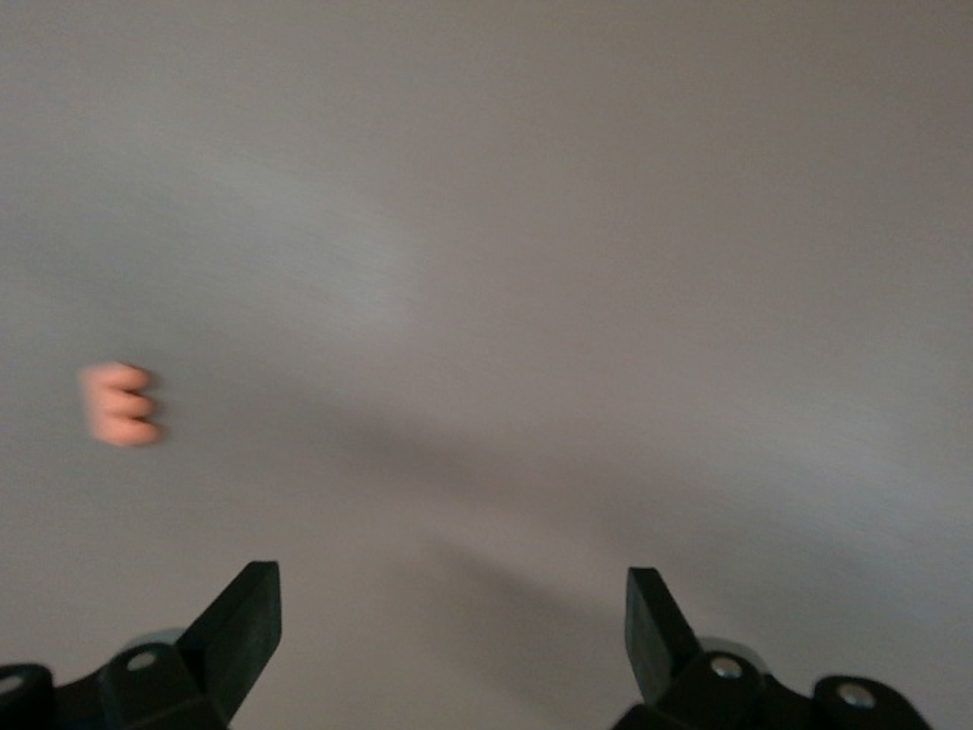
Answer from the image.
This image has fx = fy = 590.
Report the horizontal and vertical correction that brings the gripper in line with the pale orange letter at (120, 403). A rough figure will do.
Move 0.15 metres to the left and 0.04 metres up to align with the pale orange letter at (120, 403).
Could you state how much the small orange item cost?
The price of the item cannot be determined from the photo.
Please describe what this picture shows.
The picture shows a small, pale orange object with three prongs lying on a plain greyish surface, with the two black jaws of a gripper visible along the bottom edge.
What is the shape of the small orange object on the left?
Like a letter E
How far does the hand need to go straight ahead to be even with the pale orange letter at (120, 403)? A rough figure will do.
0.08 metres or so.
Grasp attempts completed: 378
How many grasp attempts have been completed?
A total of 378 grasp attempts have been completed.
